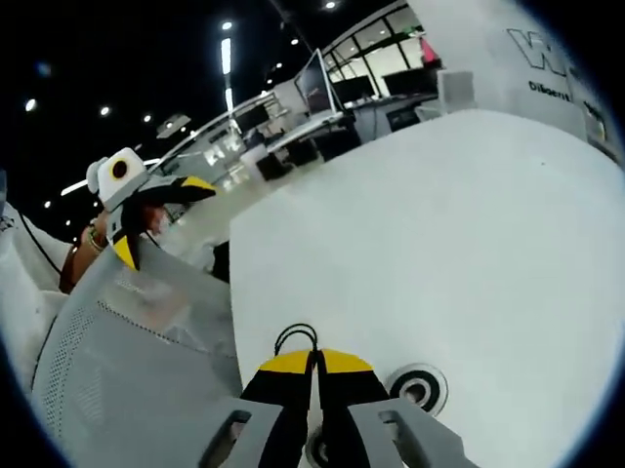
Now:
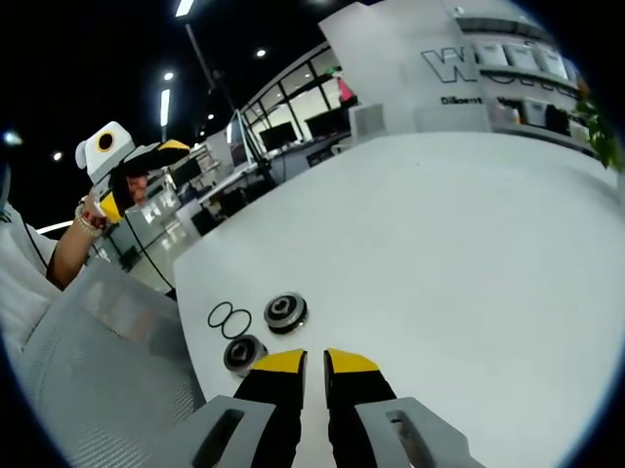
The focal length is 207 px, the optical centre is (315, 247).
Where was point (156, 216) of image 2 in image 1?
[219, 159]
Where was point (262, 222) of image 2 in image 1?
[354, 191]
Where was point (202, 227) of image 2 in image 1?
[267, 172]
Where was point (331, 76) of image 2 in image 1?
[408, 36]
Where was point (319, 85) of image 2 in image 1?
[397, 43]
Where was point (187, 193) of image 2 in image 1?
[254, 138]
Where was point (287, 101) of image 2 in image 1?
[362, 56]
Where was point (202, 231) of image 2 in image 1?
[267, 176]
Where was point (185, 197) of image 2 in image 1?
[250, 142]
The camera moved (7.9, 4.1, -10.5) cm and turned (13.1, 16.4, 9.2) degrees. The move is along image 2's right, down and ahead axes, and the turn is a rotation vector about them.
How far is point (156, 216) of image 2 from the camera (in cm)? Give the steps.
Match in image 1: (219, 159)
Lens distortion: too large to triangulate
Depth by eye ≈ 400.7 cm
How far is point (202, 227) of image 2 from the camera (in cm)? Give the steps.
Match in image 1: (267, 172)
Lens distortion: too large to triangulate
Depth by eye ≈ 345.1 cm
